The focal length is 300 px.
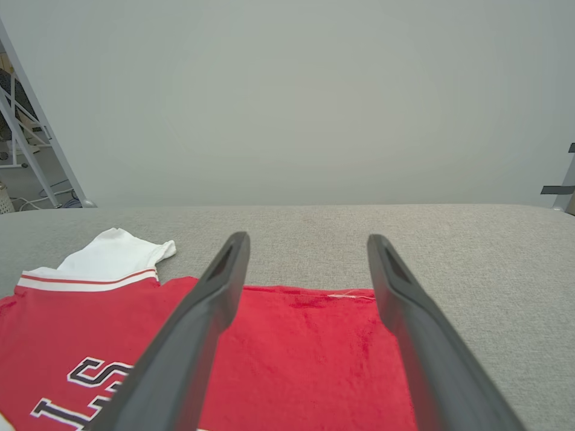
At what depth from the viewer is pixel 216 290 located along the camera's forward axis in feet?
0.268

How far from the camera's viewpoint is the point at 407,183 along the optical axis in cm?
64.6

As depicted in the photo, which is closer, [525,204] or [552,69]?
[552,69]

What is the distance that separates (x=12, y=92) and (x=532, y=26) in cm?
276.6

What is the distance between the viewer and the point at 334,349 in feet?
0.799

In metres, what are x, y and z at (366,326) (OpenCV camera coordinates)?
(0.069, 0.097, 0.256)

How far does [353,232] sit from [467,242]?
0.138 m

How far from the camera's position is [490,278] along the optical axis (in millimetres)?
298

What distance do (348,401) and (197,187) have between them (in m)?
0.646

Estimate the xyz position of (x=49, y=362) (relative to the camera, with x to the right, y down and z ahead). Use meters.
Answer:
(-0.209, 0.129, 0.259)

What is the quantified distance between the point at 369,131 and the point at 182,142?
42.3cm

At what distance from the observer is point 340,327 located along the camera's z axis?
260mm

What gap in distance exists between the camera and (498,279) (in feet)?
0.971

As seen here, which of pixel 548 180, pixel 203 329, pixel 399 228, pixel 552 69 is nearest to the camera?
pixel 203 329

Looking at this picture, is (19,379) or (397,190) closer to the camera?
(19,379)

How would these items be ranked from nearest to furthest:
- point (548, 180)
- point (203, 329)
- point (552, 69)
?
point (203, 329), point (552, 69), point (548, 180)

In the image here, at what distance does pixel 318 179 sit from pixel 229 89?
0.883 feet

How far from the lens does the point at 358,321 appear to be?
26.2 centimetres

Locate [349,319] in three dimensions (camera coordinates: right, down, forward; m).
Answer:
(0.056, 0.094, 0.265)

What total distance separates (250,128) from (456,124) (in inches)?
16.43

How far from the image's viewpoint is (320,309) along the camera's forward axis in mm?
277

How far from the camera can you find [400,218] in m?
0.415

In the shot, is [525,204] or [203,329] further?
[525,204]
